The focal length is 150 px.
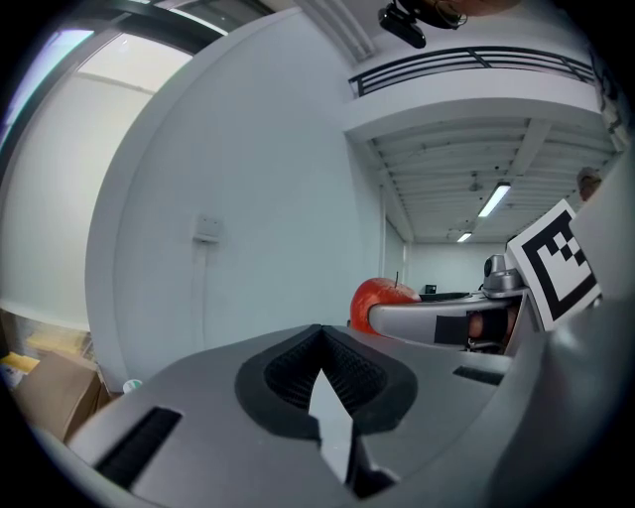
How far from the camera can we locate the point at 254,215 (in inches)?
22.46

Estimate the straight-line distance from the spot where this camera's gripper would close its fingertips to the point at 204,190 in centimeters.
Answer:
56.2

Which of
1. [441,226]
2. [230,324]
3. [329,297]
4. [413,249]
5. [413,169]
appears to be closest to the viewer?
[230,324]

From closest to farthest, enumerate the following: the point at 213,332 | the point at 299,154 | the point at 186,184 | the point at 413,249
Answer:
the point at 186,184 → the point at 213,332 → the point at 299,154 → the point at 413,249

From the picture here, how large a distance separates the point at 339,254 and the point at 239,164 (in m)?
0.838

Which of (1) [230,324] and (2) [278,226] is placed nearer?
(1) [230,324]

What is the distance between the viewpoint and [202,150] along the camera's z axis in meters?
0.381

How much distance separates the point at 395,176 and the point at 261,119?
211.6cm

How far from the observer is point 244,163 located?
0.512 meters

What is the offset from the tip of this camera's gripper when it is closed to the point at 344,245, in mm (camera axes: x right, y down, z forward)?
(193, -108, 1039)

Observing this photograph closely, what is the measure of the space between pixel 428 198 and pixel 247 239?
3142 millimetres

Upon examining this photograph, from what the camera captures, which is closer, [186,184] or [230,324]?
[186,184]

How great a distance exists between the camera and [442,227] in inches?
137.79

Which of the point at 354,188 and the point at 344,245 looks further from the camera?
the point at 354,188

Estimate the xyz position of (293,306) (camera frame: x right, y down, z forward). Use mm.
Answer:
(-133, 277, 741)

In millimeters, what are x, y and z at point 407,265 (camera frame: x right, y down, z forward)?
(3151, 459, 4878)

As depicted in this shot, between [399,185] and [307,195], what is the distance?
7.000ft

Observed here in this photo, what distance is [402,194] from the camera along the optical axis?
247.0 centimetres

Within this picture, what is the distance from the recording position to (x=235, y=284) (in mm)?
519

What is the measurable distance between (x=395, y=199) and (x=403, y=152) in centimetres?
91.8

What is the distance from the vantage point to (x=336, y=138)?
3.386ft

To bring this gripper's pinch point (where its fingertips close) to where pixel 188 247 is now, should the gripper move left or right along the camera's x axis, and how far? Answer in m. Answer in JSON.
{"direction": "left", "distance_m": 0.424}

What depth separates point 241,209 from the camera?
20.71 inches

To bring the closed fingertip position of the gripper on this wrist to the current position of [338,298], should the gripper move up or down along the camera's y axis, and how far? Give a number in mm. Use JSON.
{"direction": "down", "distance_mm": 293}

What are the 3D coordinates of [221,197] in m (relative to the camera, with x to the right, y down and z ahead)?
(-0.346, -0.195, 0.462)

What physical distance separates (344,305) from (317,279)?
45.4 cm

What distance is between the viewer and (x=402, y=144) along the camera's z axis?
139.2cm
